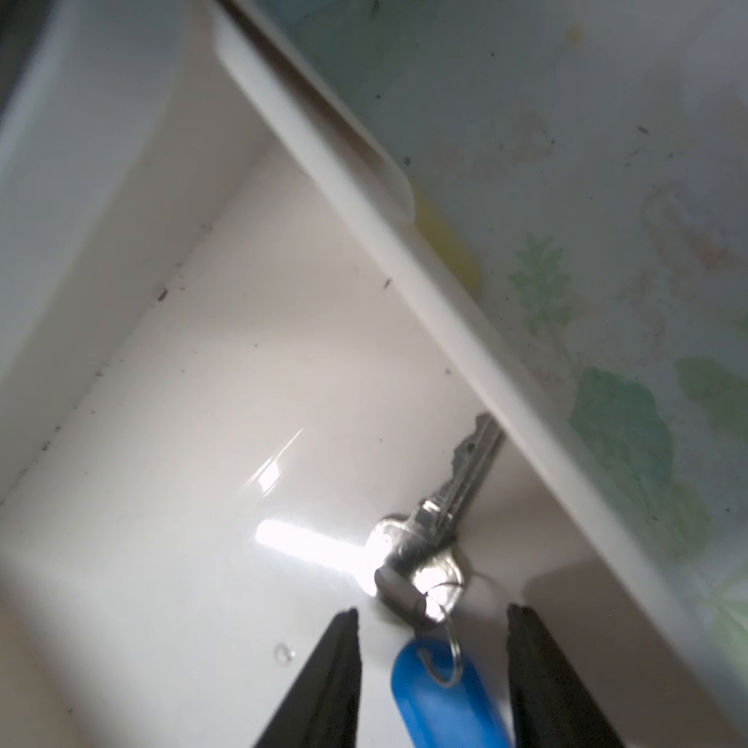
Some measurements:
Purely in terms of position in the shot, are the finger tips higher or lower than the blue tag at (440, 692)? higher
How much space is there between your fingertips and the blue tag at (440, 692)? 16mm
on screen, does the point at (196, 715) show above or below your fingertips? below
